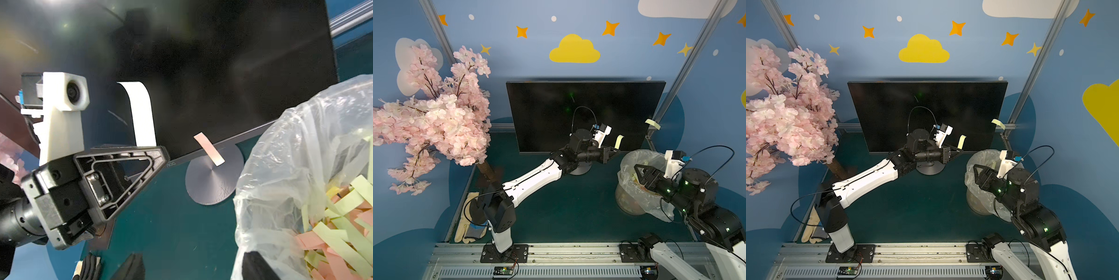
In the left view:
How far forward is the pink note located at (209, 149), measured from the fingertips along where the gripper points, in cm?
around 27.1 centimetres
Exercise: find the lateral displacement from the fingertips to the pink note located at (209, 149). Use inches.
1.4 inches right
